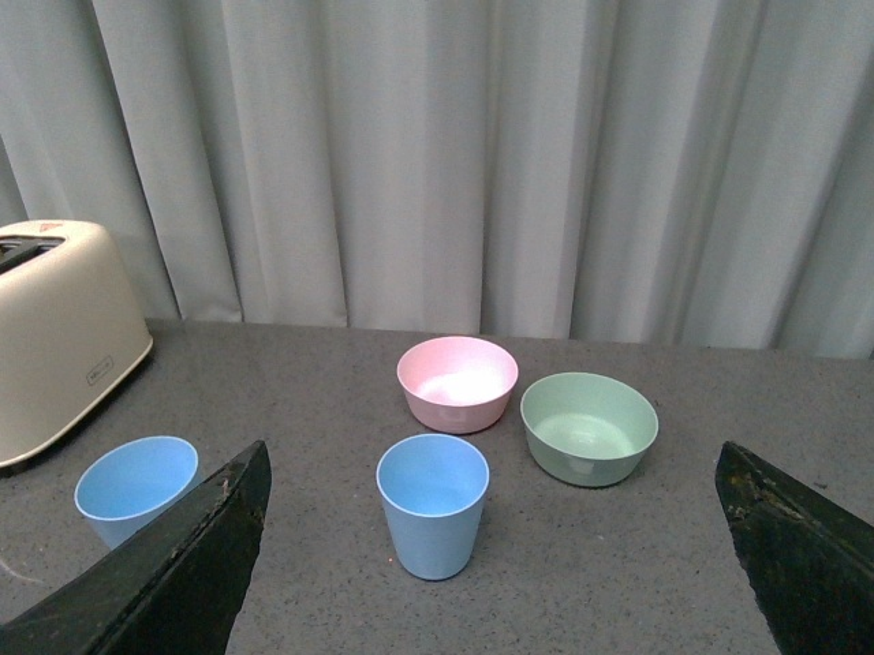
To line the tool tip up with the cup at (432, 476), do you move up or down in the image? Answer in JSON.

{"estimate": "down"}

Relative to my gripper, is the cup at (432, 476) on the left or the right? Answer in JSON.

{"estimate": "left"}

